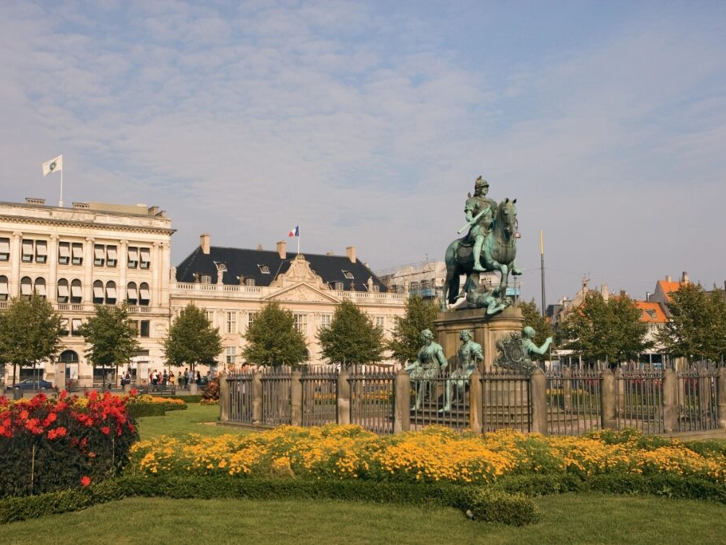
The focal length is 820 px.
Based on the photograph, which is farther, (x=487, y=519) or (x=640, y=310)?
(x=640, y=310)

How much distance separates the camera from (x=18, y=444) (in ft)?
40.9

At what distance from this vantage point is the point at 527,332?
22561 millimetres

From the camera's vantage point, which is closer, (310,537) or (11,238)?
(310,537)

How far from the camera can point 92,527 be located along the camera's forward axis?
11754 millimetres

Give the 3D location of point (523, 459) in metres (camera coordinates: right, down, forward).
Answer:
(2.84, 3.30, 14.52)

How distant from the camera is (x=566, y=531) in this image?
38.1 ft

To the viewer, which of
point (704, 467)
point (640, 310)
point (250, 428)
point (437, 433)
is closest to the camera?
point (704, 467)

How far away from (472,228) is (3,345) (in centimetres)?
4847

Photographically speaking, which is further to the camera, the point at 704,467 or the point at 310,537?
the point at 704,467

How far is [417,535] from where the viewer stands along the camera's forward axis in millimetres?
11300

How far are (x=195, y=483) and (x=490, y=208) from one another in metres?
13.4

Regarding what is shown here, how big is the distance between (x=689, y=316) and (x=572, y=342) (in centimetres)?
998

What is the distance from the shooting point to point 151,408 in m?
33.9

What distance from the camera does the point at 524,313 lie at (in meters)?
69.2

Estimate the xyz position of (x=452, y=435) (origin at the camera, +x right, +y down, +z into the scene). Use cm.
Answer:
(182, 332, 1678)

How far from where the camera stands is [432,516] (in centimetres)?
1232

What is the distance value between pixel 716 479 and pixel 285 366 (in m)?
15.1

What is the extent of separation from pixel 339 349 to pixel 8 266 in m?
33.4

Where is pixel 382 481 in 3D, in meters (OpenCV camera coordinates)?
(0.33, 3.45, 13.54)

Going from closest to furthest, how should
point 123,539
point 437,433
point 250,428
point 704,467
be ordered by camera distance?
point 123,539 → point 704,467 → point 437,433 → point 250,428

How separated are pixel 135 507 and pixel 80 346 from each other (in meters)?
70.8

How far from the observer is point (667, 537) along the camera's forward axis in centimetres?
1128
